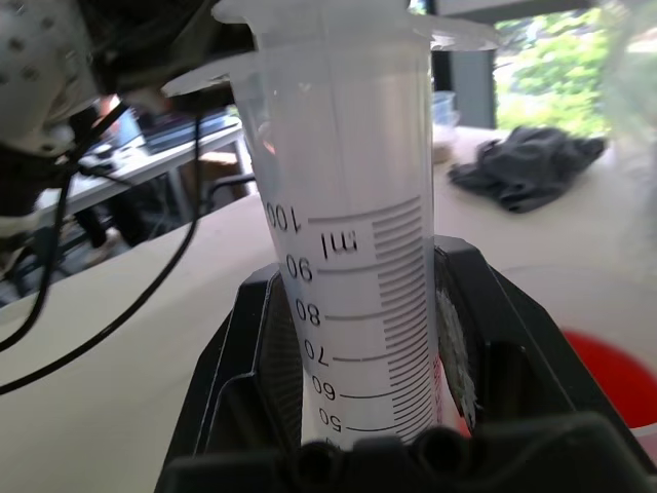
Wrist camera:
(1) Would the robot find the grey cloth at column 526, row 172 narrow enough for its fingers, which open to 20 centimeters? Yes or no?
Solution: Yes
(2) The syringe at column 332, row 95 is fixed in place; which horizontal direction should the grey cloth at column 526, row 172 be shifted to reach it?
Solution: Left
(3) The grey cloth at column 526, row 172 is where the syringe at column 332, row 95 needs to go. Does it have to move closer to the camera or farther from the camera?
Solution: Farther
